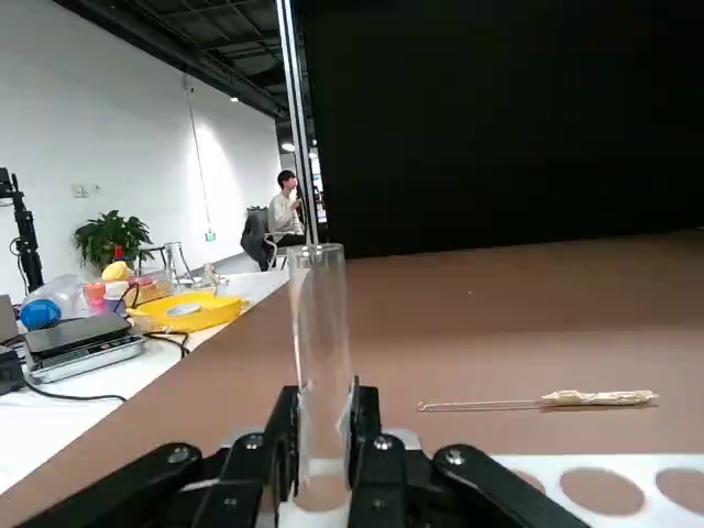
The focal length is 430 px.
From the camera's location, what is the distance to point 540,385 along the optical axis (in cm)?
40.0

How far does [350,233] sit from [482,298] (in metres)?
0.702

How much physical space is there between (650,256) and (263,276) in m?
0.952

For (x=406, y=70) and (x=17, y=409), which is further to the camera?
(x=406, y=70)

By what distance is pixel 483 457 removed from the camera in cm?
10.3

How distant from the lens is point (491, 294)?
2.459 ft

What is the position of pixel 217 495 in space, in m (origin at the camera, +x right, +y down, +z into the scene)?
(-0.026, 0.043, 0.081)

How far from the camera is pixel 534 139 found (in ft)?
3.994

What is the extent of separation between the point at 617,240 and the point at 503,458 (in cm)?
108.6

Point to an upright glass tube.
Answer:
(319,363)

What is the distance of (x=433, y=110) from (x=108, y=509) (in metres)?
1.304

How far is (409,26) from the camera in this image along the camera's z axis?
120.6cm

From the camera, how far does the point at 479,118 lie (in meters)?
1.232

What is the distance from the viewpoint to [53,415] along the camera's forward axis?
0.463 metres

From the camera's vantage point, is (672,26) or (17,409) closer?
(17,409)

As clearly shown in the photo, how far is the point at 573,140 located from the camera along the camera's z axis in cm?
119.9

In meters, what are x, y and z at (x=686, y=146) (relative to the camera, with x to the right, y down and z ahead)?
(0.904, -0.335, 1.149)

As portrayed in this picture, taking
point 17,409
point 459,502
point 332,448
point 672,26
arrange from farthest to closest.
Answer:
point 672,26, point 17,409, point 332,448, point 459,502
